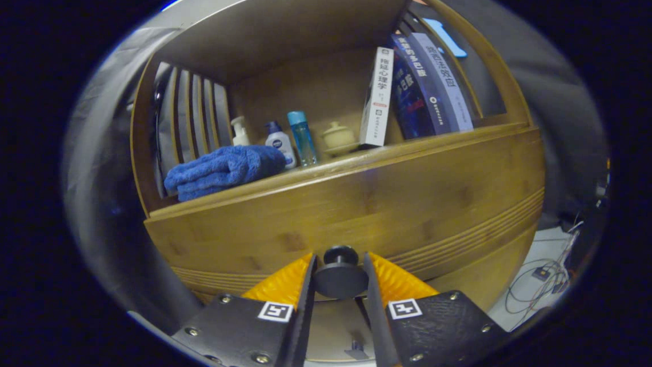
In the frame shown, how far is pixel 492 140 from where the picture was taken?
4.81 inches

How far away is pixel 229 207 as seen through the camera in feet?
0.49

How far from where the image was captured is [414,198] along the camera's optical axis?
0.14m

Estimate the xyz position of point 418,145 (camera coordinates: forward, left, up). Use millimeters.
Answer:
(137, -75, 36)

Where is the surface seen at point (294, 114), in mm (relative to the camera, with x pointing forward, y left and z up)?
(393, 73, 179)

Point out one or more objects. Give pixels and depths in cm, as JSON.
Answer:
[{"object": "countertop", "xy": [348, 162], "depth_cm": 14.2}, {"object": "drawer", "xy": [371, 211], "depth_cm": 14.3}, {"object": "blue towel", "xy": [224, 170], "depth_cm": 21.6}, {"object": "round knob", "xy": [340, 275], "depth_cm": 11.0}]

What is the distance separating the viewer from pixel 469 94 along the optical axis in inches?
8.29

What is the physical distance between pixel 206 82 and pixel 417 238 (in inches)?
23.52

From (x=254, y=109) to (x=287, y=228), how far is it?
0.48 metres

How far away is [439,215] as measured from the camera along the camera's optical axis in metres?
0.14

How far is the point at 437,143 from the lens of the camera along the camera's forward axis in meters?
0.13

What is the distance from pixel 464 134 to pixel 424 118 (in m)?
0.19

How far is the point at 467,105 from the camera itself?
0.753 feet

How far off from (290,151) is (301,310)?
0.41 m

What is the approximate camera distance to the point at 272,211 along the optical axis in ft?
0.49

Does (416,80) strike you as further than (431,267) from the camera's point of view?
Yes

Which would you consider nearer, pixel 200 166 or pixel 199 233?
pixel 199 233

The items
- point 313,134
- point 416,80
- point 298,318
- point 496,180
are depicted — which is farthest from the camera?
point 313,134
